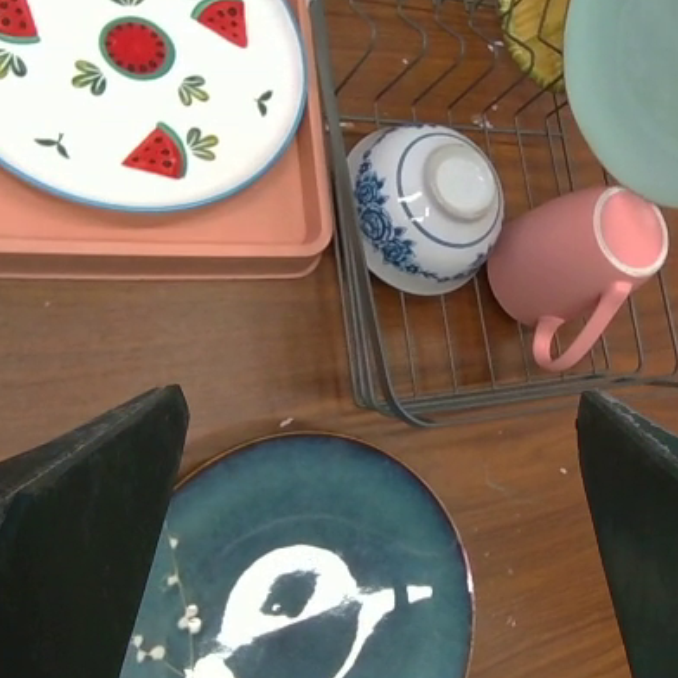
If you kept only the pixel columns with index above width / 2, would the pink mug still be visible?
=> yes
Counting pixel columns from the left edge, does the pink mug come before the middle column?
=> no
